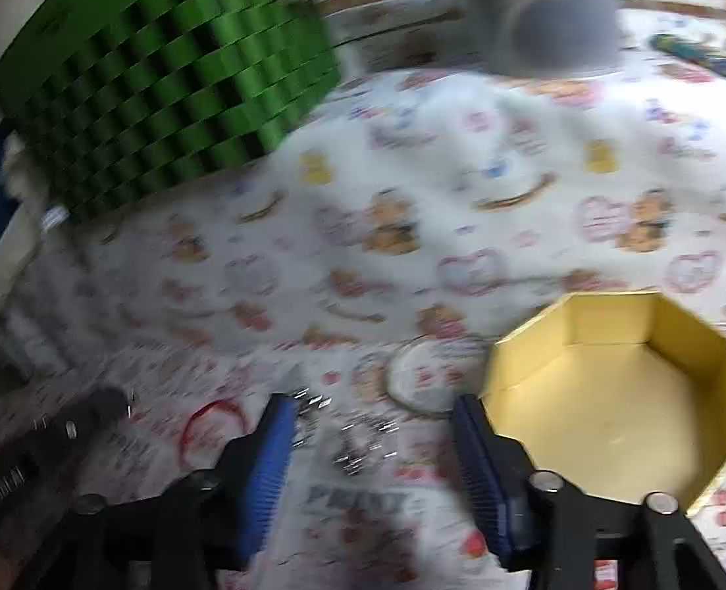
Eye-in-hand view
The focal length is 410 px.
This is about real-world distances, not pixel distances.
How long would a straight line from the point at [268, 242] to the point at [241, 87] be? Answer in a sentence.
I get 9.8 cm.
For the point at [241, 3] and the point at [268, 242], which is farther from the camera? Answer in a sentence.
The point at [268, 242] is more distant.
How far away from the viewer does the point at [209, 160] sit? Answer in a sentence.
It's about 17.0 cm away.
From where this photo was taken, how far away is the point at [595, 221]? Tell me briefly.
Around 16.9 cm.
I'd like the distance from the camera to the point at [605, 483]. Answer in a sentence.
I'd estimate 14.0 cm.
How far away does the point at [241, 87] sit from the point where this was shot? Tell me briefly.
14.3 cm, roughly.
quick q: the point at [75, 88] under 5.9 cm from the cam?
No.
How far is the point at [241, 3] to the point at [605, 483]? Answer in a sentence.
It's about 26.3 cm.
